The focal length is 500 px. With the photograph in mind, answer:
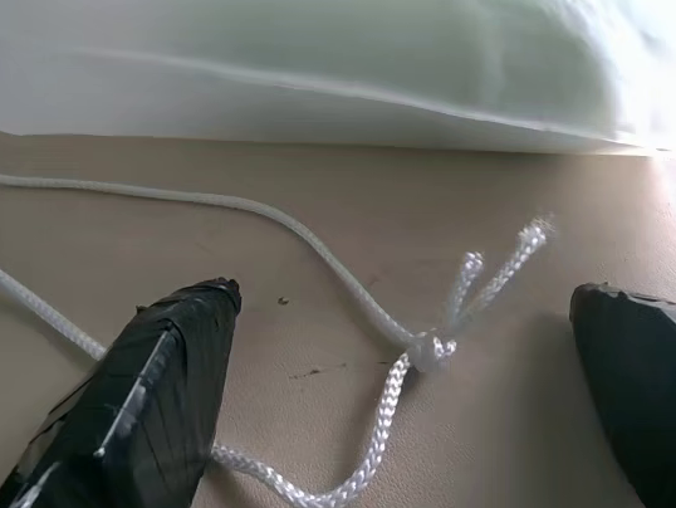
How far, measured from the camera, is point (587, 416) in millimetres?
88

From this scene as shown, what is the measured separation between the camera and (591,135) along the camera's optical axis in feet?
0.400

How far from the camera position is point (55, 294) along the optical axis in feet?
0.342

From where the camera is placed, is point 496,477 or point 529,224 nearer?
point 496,477

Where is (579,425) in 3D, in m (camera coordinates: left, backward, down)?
(-0.044, -0.087, 0.031)

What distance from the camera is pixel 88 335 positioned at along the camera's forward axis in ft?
0.323

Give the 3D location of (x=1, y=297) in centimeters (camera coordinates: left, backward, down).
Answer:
(7.1, -10.5, 0.9)

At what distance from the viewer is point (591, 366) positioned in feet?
0.297

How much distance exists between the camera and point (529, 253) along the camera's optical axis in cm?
10.6

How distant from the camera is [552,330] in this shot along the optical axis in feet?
0.327

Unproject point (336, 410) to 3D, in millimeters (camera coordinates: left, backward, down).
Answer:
(0, -90, 29)

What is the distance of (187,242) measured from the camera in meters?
0.116

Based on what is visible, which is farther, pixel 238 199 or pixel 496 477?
pixel 238 199

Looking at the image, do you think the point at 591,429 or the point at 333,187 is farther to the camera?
the point at 333,187

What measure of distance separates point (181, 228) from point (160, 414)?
0.208ft

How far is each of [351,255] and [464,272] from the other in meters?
0.025

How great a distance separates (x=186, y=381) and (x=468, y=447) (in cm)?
5.0

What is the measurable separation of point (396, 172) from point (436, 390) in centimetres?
5.5

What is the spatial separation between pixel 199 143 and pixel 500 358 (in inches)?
3.71

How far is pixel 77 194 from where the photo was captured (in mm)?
127

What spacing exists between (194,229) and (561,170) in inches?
3.58
